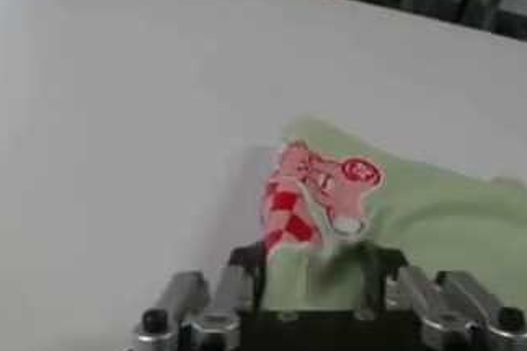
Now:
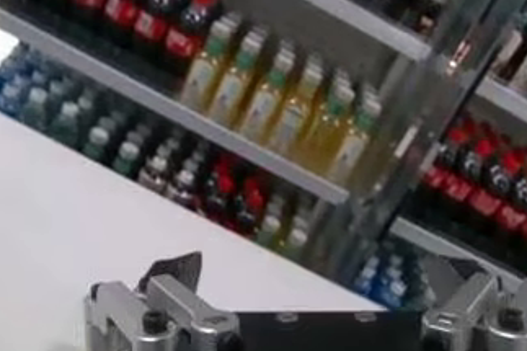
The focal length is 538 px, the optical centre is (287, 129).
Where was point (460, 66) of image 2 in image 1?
out of view
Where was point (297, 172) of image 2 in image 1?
out of view
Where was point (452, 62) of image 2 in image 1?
out of view
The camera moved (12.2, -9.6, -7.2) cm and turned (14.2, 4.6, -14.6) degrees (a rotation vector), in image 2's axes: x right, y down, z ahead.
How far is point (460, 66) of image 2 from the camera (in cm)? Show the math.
In image 1: out of view, so can't triangulate
Depth by eye ≈ 100.1 cm
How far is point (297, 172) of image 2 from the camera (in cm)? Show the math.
In image 1: out of view, so can't triangulate
Depth by eye ≈ 117.0 cm
